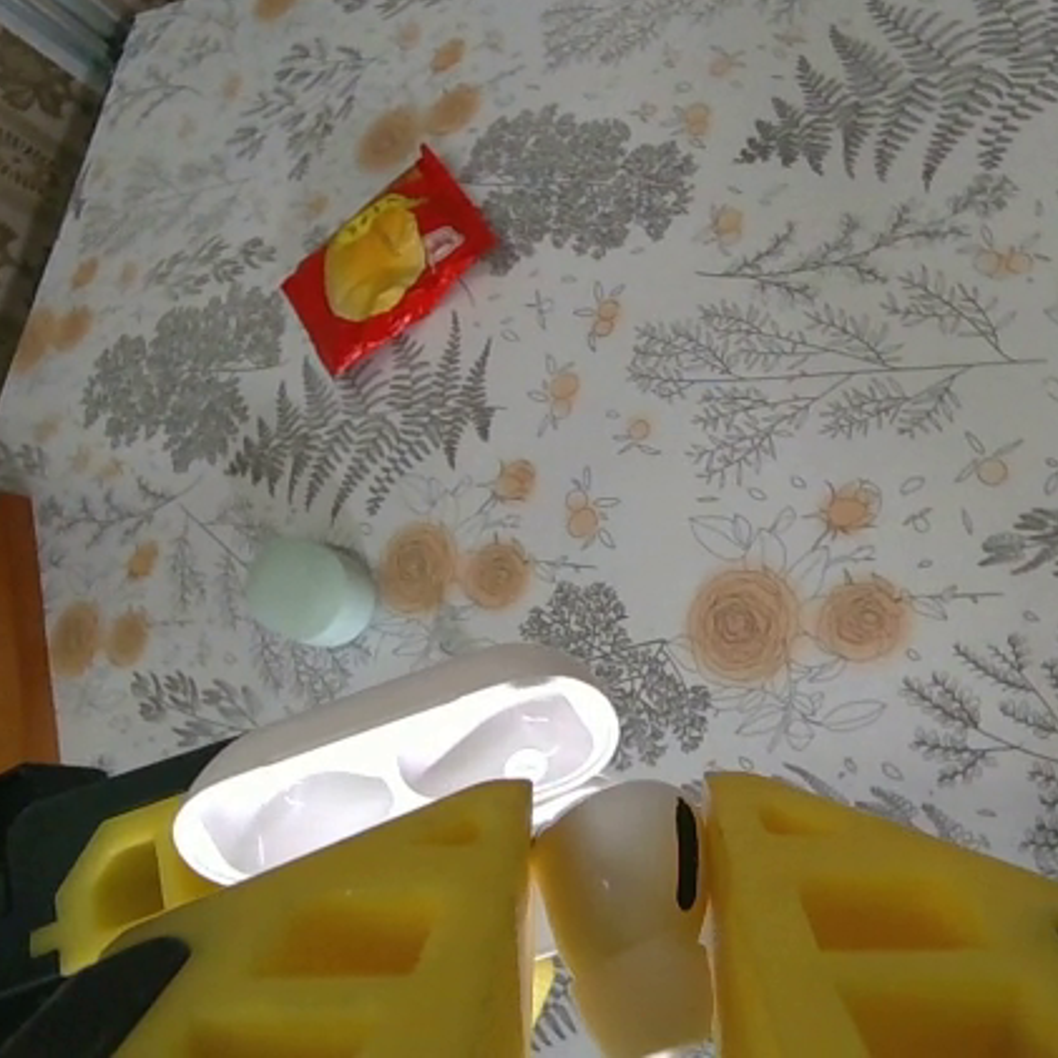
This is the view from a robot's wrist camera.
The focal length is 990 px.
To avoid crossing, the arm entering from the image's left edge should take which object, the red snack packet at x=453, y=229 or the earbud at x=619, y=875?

the red snack packet

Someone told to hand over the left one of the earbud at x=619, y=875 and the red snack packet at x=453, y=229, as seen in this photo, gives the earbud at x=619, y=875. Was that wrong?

yes

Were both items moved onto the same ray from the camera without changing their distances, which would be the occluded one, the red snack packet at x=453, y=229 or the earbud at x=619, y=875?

the red snack packet

